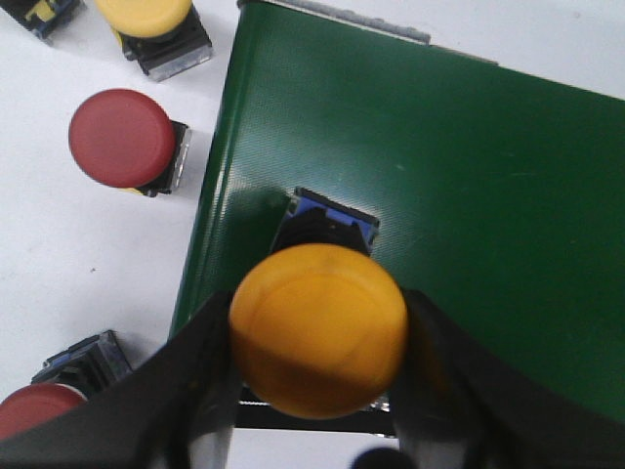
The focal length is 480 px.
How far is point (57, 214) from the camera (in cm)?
25.1
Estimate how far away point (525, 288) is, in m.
0.211
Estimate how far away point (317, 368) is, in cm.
10.1
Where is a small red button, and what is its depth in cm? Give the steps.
Pixel: (122, 137)
Edge pixels: (122, 89), (122, 187)
Size in the image = 187 - 89 = 98 px
Real size ≈ 3.7 cm
Depth = focal length · real size / size in the image = 480 · 3.7 / 98 = 18.1 cm
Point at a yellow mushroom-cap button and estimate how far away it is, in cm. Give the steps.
Pixel: (319, 317)
Edge pixels: (230, 331), (406, 331)
Size in the image = 406 - 230 = 176 px
Real size ≈ 3.9 cm
Depth = focal length · real size / size in the image = 480 · 3.9 / 176 = 10.6 cm
